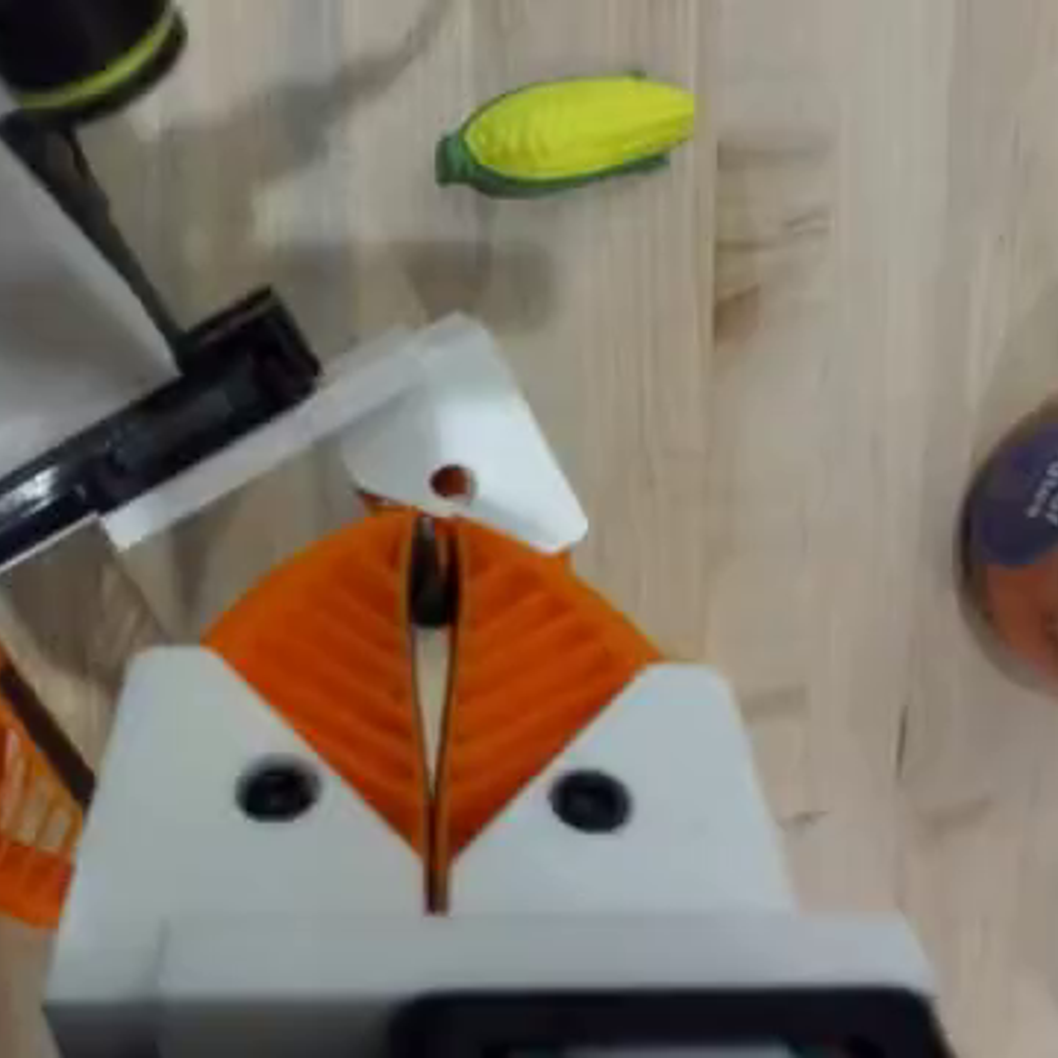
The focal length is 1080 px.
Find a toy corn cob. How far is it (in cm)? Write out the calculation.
Position in the image: (574, 130)
Edge pixels: (436, 163), (694, 103)
Apparent size = sqrt((694 - 436)^2 + (163 - 103)^2) = 265 px
Real size ≈ 9.2 cm
Depth = focal length * real size / apparent size = 1080 * 9.2 / 265 = 37.5 cm
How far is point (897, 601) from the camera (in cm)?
45.3
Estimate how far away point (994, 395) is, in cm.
43.8
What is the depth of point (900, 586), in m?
0.451
